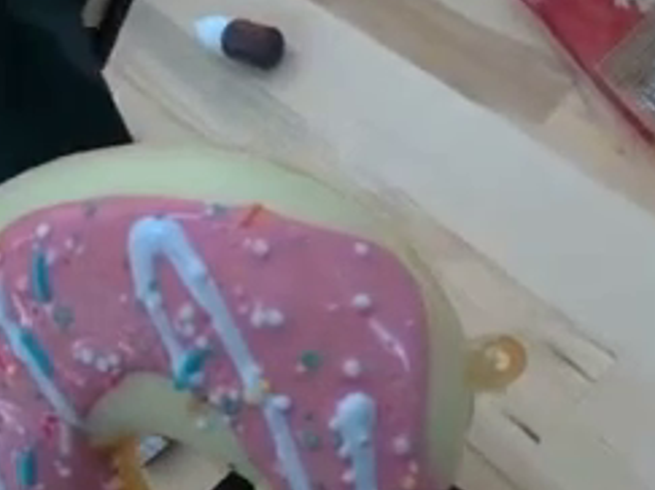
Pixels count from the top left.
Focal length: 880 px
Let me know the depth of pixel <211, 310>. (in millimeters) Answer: 85 mm
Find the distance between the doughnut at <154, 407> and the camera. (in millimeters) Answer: 89 mm
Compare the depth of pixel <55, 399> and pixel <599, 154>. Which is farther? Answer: pixel <599, 154>
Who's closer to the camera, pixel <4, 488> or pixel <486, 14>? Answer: pixel <4, 488>
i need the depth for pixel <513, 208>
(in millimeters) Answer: 332 mm
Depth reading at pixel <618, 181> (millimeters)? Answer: 317 mm
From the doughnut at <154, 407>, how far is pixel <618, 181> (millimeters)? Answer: 259 mm
